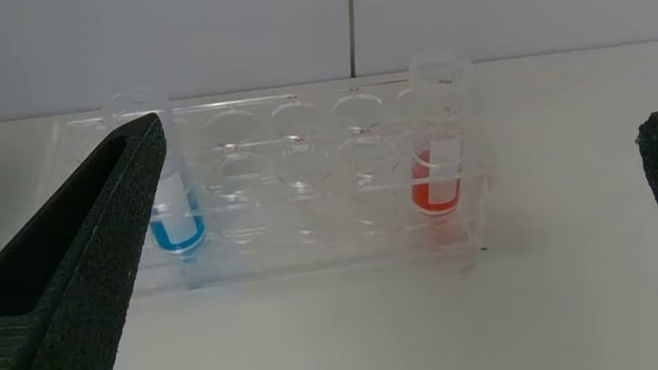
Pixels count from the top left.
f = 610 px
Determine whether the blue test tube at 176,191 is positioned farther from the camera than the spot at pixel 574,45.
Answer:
no
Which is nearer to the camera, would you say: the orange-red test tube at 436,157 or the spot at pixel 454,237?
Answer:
orange-red test tube at 436,157
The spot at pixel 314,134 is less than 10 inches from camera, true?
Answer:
no
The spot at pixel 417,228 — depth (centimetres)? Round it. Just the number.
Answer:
39
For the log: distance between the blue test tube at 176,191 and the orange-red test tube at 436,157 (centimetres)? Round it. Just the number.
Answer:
14
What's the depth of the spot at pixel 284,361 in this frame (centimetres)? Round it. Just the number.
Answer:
34
